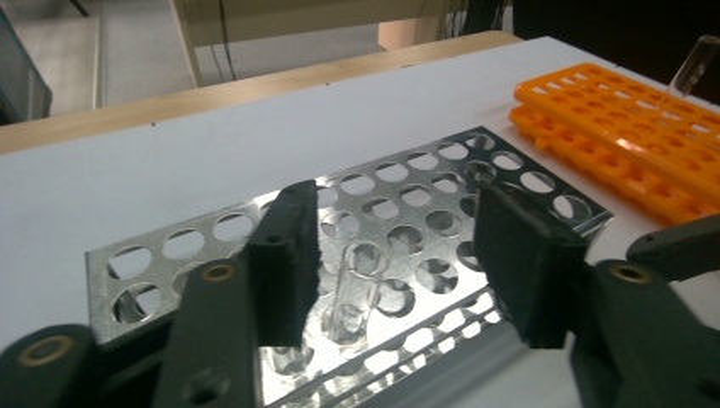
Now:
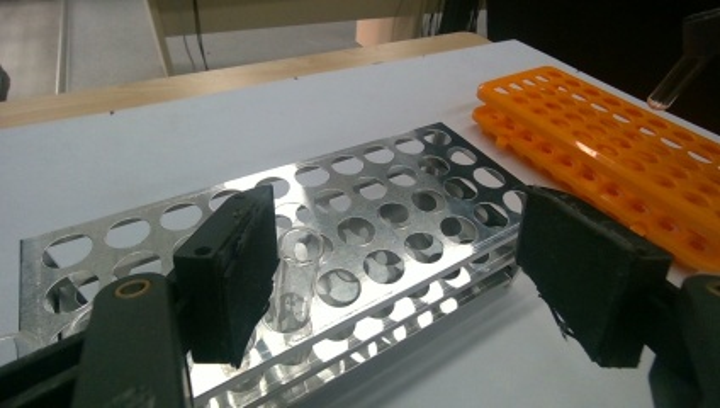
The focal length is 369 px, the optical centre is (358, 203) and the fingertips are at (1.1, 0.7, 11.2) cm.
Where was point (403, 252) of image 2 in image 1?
[455, 260]
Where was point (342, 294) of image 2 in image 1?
[391, 304]
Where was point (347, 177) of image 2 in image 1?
[392, 184]
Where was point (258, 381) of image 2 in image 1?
[314, 394]
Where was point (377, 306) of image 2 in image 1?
[431, 318]
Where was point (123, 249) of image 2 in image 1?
[180, 260]
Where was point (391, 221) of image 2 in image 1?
[439, 229]
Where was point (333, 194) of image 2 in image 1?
[376, 201]
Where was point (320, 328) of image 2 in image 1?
[375, 341]
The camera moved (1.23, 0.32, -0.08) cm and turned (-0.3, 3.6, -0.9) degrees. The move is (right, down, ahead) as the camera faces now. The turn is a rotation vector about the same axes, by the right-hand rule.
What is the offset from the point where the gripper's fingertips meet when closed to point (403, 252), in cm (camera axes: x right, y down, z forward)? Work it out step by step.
In image 1: (455, 260)
Lens distortion: small
Corrected for the turn = (455, 260) rotated by (0.3, -3.6, 0.9) degrees = (430, 259)
Parallax in x = 430 - 403 = 27 px
Pixels from centre = 430 - 358 = 72 px
Depth = (focal length * move right - pixels from centre * move ahead) / parallax = (369 * 1.23 - 72 * (-0.08)) / 27 = (453.87 - (-5.76)) / 27 = 459.63 / 27 = 17.0 cm
Right of the camera = (x - centre x) * depth / focal length = (403 - 358) * 17.0 / 369 = 2.1 cm
Down from the camera = (y - centre y) * depth / focal length = (252 - 203) * 17.0 / 369 = 2.3 cm
Offset = (right, down, depth) - fingertips = (2.1, 2.3, 17.0) - (1.1, 0.7, 11.2) = (1.0, 1.6, 5.8) cm
Between the fingers? no
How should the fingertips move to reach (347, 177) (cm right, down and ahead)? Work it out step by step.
In image 1: (392, 184)
Lens distortion: small
Corrected for the turn = (392, 184) rotated by (0.3, -3.6, 0.9) degrees = (369, 182)
Parallax in x = 369 - 347 = 22 px
Pixels from centre = 369 - 358 = 11 px
Depth = (focal length * move right - pixels from centre * move ahead) / parallax = (369 * 1.23 - 11 * (-0.08)) / 22 = (453.87 - (-0.88)) / 22 = 454.75 / 22 = 20.7 cm
Right of the camera = (x - centre x) * depth / focal length = (347 - 358) * 20.7 / 369 = -0.6 cm
Down from the camera = (y - centre y) * depth / focal length = (177 - 203) * 20.7 / 369 = -1.5 cm
Offset = (right, down, depth) - fingertips = (-0.6, -1.5, 20.7) - (1.1, 0.7, 11.2) = (-1.7, -2.2, 9.5) cm
Between the fingers? no
